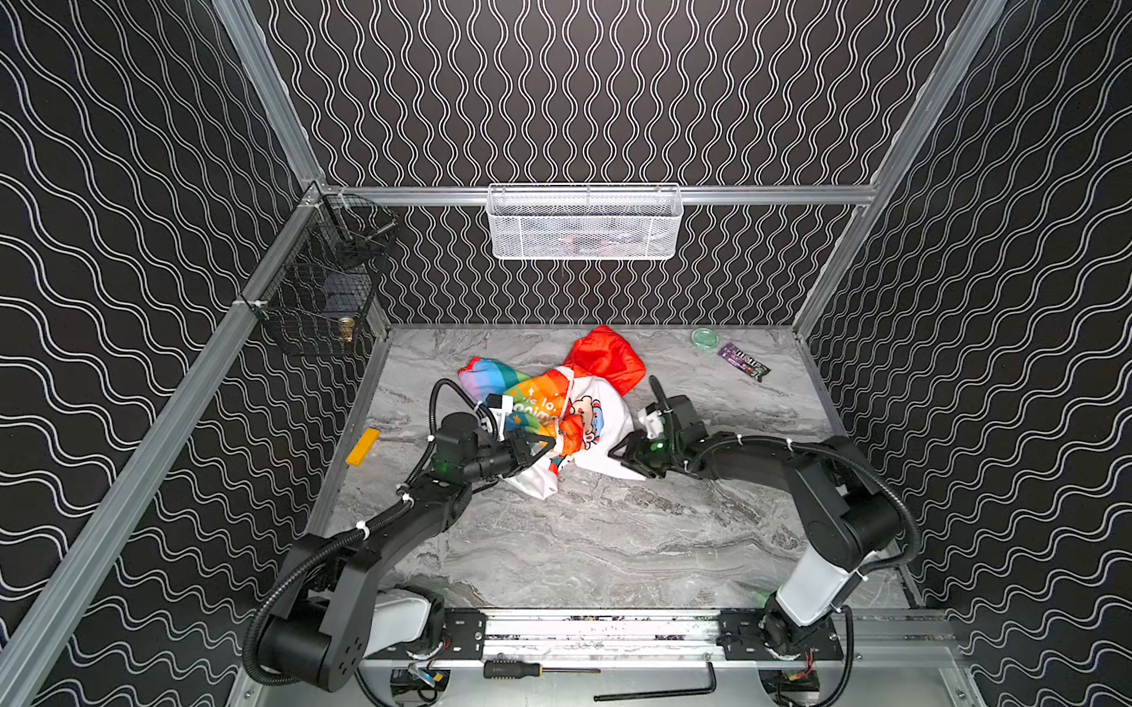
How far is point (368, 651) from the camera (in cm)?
51.7
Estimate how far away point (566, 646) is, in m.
0.75
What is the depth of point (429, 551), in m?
0.85
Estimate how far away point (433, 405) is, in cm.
66.6
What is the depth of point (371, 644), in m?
0.52
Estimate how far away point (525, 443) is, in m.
0.78
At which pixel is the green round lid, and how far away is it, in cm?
(704, 338), 118.7 cm
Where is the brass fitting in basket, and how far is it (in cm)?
(346, 324), 81.9 cm
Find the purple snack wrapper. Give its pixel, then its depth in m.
(730, 353), 1.148 m
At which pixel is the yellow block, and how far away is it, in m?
(365, 444), 0.987 m
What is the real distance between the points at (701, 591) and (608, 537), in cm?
19.2
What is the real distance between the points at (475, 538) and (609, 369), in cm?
51.3
